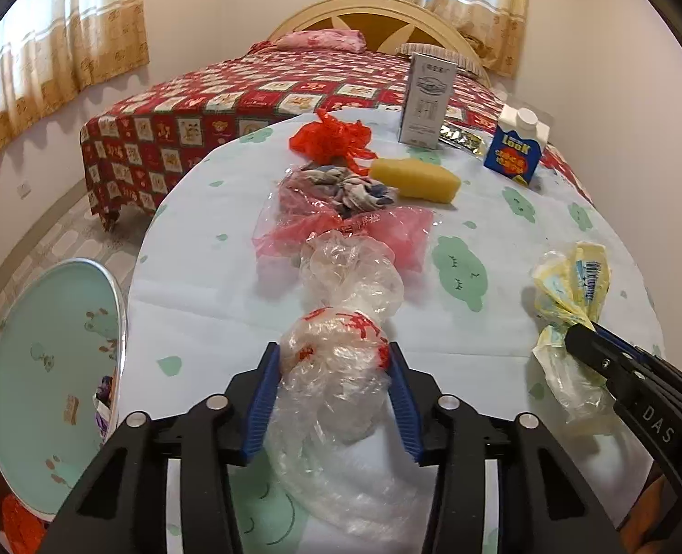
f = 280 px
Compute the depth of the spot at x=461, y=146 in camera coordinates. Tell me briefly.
Approximately 0.354 m.
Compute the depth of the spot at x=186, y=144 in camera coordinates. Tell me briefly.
Approximately 0.590 m.
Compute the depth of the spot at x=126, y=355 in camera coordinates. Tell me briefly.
Approximately 0.119 m.
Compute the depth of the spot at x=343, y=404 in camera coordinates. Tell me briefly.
Approximately 0.102 m.
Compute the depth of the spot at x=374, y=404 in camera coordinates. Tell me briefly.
Approximately 0.106 m.
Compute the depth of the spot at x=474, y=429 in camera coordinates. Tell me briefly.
Approximately 0.062 m.
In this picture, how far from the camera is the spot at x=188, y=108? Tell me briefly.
About 0.511 m from the camera.
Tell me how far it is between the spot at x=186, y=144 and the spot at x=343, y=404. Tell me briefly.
approx 0.743 m
